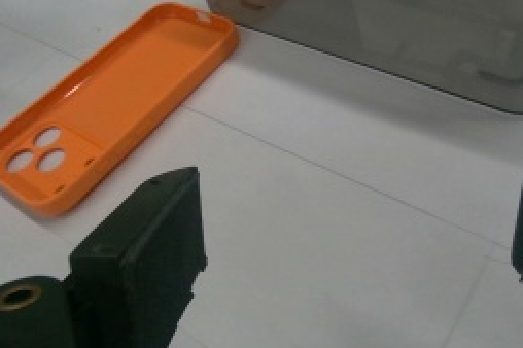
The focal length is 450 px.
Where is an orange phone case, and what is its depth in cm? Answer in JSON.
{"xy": [60, 147], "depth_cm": 24.8}
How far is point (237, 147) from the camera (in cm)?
22.8
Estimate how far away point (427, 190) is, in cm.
19.6
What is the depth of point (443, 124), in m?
0.214
